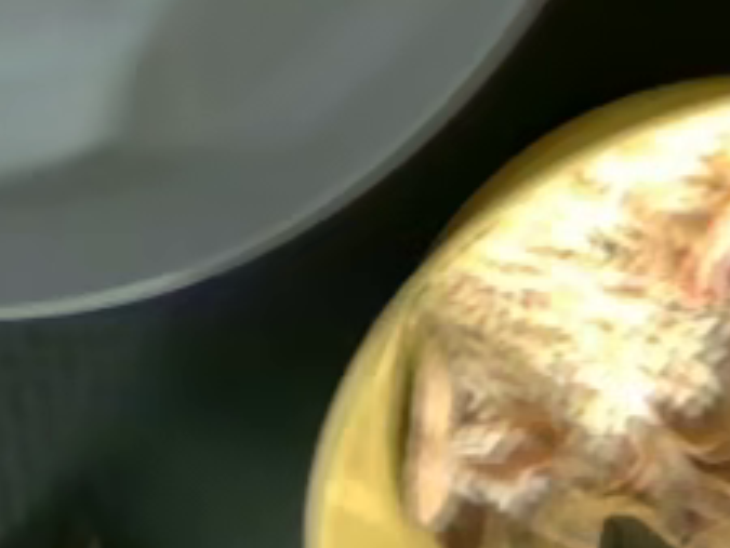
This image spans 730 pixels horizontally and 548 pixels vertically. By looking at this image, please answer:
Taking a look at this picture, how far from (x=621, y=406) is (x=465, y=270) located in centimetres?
3.0

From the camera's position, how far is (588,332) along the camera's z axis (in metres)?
0.151

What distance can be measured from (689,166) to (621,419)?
0.124 feet

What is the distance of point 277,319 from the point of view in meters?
0.173

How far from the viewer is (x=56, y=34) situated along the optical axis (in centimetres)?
15.2

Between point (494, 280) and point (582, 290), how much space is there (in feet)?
0.040

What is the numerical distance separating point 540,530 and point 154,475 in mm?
68

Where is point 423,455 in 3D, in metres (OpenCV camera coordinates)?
(0.008, 0.026, 0.155)

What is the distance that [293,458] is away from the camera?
0.185m

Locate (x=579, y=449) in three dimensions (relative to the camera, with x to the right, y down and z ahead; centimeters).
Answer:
(3.1, 2.5, 15.6)

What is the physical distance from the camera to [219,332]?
175 millimetres

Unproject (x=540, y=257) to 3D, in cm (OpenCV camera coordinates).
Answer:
(2.4, -0.2, 14.6)

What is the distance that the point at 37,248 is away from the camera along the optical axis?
6.09 inches

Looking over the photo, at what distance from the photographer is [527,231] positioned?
144mm

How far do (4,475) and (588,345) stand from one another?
10.6 centimetres

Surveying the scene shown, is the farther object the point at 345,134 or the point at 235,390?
the point at 235,390

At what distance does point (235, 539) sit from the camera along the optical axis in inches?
7.59

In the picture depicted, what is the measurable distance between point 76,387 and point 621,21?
4.21 inches

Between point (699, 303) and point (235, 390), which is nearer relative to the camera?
point (699, 303)

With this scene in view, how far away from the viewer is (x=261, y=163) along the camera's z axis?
0.150 m

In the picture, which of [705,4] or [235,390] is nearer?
[705,4]
